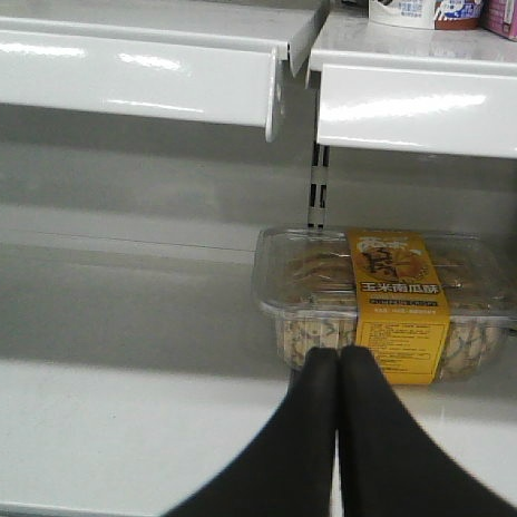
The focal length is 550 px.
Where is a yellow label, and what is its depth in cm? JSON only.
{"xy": [403, 311], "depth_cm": 43.6}
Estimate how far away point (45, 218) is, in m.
0.649
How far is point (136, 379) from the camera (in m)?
0.475
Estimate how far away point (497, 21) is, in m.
0.307
